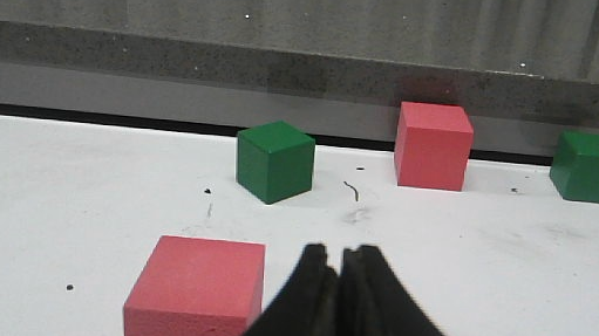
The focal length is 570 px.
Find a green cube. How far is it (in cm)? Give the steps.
Position in the image: (589, 166)
Edge pixels: (584, 202), (595, 133)
Apparent span = √((595 - 584)² + (202 - 133)²) = 70 px
Real span ≈ 6.6 cm
Depth = focal length · real span / apparent span = 570 · 6.6 / 70 = 53.7 cm
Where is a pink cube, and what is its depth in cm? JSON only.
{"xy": [196, 312], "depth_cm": 27.3}
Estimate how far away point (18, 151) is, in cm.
51.1
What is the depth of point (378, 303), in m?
0.094
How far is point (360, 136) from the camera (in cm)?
58.8
